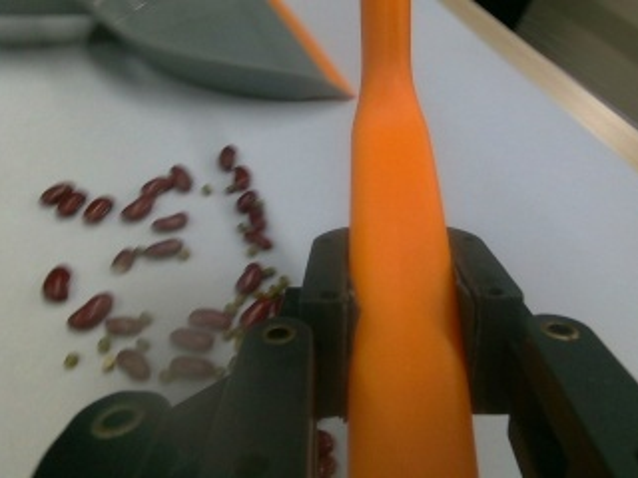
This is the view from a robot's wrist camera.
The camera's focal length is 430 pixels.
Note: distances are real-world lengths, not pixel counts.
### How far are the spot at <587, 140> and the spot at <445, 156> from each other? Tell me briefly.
12.9cm

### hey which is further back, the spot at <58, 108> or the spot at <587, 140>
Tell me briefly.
Looks like the spot at <587, 140>.

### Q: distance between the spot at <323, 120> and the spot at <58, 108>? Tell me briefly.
Roughly 14.8cm in a straight line.

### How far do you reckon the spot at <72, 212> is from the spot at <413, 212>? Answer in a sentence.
The distance is about 17.3cm.

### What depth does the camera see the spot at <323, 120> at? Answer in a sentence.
The spot at <323, 120> sits about 27.6cm away.

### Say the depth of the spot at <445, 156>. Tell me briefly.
27.0cm, roughly.

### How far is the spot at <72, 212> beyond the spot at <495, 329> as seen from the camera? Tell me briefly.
12.9cm farther.

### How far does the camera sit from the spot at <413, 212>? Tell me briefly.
About 8.5cm from the camera.

